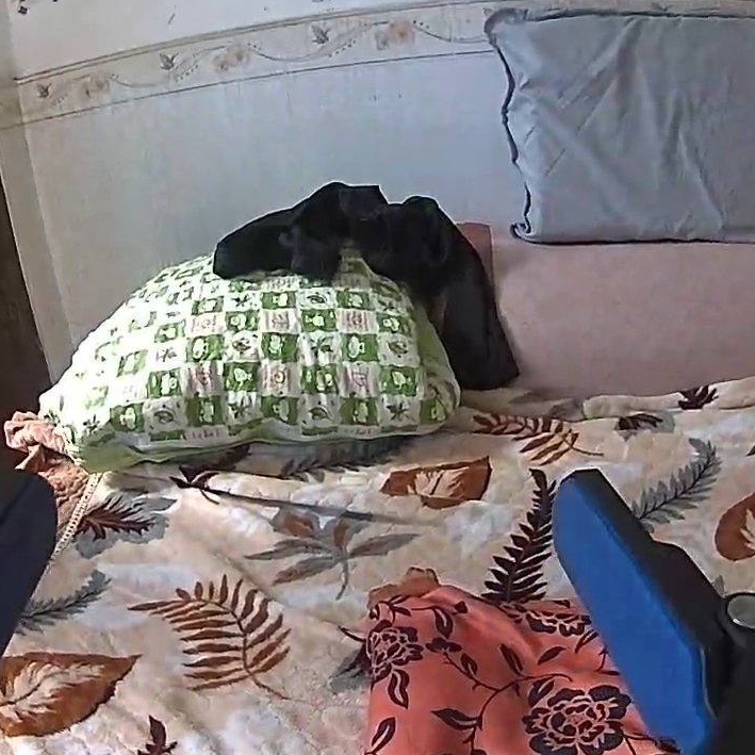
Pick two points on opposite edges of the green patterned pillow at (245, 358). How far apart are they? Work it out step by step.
Actual span ~ 21.6 cm
Edges: (236, 280), (255, 440)
Span in the image = sqrt((255 - 236)**2 + (440 - 280)**2) = 161 px
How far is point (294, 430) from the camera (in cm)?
79.2
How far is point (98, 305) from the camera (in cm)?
140.2
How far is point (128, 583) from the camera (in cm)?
62.8
